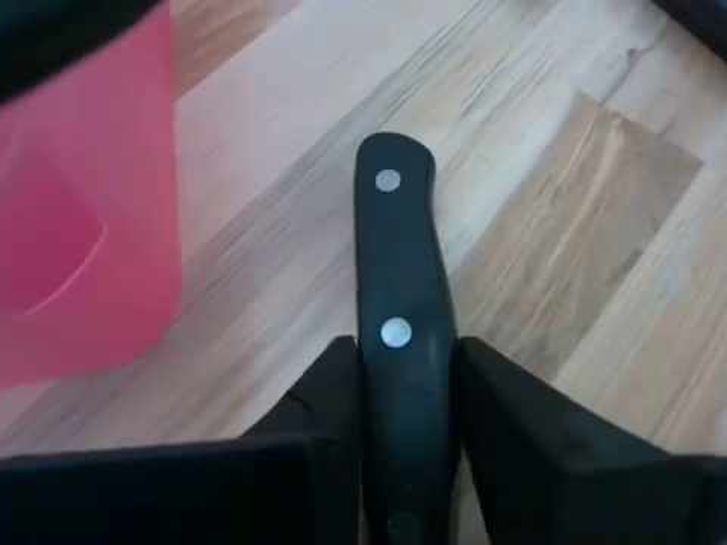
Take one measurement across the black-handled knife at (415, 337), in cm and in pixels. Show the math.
Actual span: about 1.9 cm
Edges: (357, 340), (456, 336)
Span in pixels = sqrt((456 - 357)^2 + (340 - 336)^2) = 99 px
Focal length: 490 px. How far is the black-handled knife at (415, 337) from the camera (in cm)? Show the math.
Depth = focal length * actual span / span in pixels = 490 * 1.9 / 99 = 9.4 cm
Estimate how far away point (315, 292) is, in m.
0.118
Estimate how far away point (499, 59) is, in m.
0.144
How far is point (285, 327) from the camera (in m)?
0.115
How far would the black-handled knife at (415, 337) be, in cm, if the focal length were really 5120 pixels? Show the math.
Depth = focal length * actual span / span in pixels = 5120 * 1.9 / 99 = 98.3 cm
